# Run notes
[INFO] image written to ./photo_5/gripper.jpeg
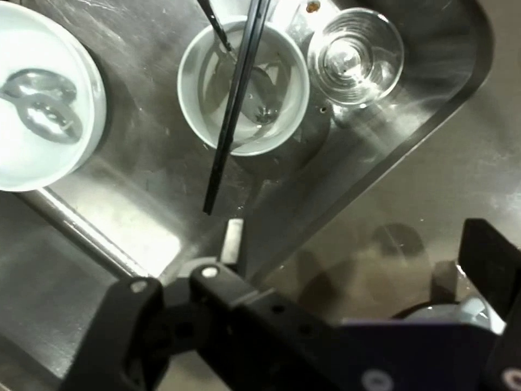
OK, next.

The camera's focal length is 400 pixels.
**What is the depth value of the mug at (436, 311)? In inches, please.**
About 9.9 inches from the camera.

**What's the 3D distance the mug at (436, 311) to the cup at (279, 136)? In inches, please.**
Straight line: 7.1 inches.

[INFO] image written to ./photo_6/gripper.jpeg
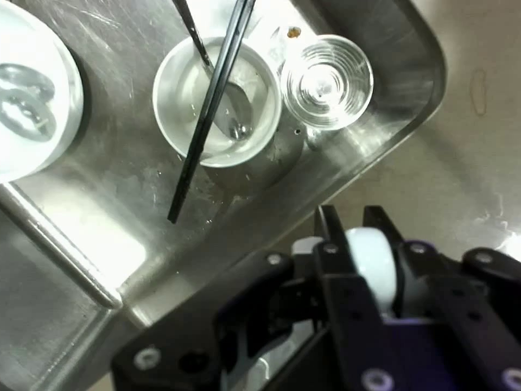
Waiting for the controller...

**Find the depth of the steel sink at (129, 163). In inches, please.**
17.3 inches, roughly.

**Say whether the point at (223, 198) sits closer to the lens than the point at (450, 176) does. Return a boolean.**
False

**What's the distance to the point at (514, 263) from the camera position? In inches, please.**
Maybe 4.4 inches.

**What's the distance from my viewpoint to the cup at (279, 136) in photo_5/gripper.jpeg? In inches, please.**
Its depth is about 13.3 inches.

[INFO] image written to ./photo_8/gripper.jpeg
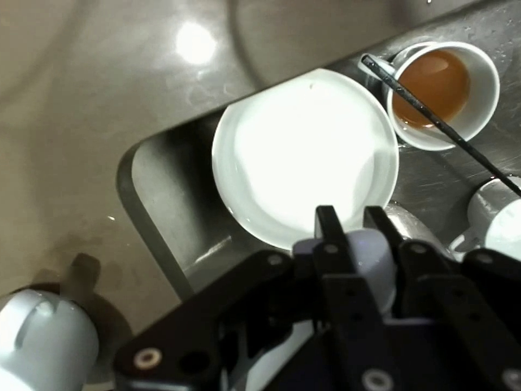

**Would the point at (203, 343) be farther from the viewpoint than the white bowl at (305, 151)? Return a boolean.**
False

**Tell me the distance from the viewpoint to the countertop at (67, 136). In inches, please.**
It's about 9.3 inches away.

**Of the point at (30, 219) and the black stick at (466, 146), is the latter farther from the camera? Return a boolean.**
True

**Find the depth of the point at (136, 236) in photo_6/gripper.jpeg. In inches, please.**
Around 17.9 inches.

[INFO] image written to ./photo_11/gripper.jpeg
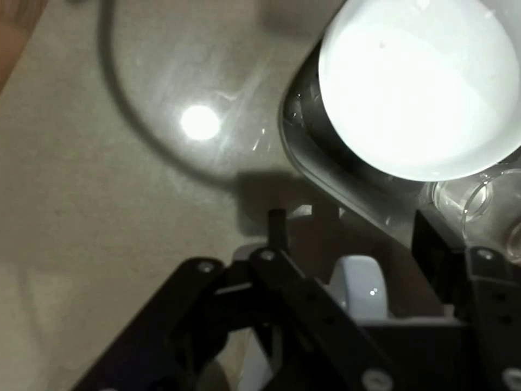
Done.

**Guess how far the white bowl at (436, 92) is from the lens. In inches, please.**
That's 12.0 inches.

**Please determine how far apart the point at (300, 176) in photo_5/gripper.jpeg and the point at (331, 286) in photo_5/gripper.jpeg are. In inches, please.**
Somewhere around 6.8 inches.

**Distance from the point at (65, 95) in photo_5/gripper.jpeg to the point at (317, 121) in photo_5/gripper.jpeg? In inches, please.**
Estimated: 9.6 inches.

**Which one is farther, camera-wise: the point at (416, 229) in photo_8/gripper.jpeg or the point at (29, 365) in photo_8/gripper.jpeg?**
The point at (416, 229) in photo_8/gripper.jpeg sits farther back.

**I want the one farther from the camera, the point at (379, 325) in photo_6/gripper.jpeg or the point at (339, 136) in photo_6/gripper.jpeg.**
My answer is the point at (339, 136) in photo_6/gripper.jpeg.

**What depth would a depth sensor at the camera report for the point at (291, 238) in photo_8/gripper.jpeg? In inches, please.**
Roughly 14.3 inches from the viewpoint.

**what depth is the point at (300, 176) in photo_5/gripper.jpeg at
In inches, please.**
Depth: 16.1 inches.

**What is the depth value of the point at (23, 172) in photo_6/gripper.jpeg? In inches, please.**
I'd estimate 14.9 inches.

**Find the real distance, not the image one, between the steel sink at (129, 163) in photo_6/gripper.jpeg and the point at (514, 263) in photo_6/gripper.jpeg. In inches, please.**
It comes to 15.6 inches.

